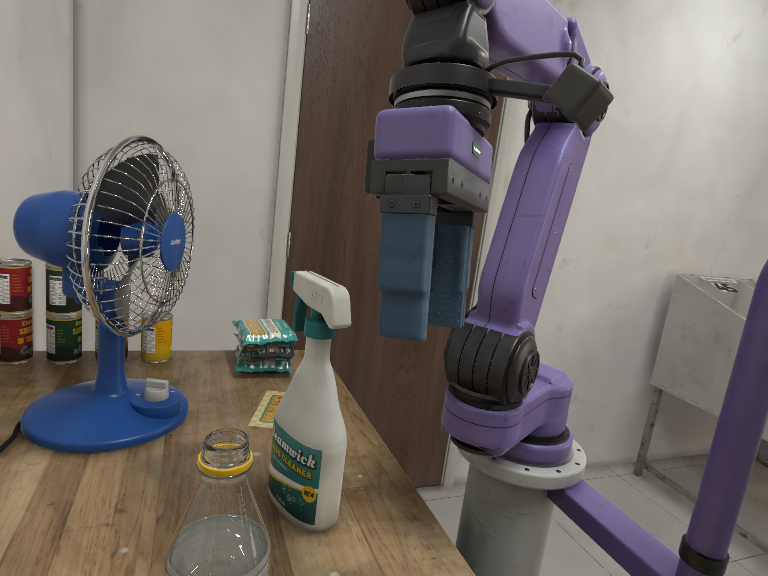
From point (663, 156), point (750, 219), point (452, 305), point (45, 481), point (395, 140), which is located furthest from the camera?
point (750, 219)

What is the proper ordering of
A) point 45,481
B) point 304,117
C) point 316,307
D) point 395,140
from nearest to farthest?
point 395,140 → point 316,307 → point 45,481 → point 304,117

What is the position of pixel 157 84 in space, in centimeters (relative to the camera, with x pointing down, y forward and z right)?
(-62.0, 148.9, -69.0)

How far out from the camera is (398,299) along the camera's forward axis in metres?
0.29

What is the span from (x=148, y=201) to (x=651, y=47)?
2.26m

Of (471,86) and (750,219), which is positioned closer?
(471,86)

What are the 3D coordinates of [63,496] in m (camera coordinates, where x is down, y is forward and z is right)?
(0.228, 0.533, -0.350)

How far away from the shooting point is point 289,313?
1794mm

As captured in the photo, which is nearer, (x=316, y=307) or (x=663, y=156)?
(x=316, y=307)

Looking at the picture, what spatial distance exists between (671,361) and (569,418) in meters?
0.56

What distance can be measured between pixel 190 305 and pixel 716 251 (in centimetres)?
254.6

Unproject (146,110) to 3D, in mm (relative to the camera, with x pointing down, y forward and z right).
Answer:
(-543, 1494, -726)

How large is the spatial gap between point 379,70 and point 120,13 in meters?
0.81

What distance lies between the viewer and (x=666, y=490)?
2.43 meters

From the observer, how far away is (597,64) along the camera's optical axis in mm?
2023

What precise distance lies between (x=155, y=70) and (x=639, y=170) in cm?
200.7

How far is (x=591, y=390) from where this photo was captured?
243.8cm

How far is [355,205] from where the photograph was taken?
1790 mm

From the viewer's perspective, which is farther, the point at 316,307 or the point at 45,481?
the point at 45,481

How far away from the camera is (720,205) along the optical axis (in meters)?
2.46

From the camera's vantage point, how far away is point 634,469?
254.6cm

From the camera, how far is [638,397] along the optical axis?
257.2cm

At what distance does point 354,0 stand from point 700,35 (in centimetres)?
161.4
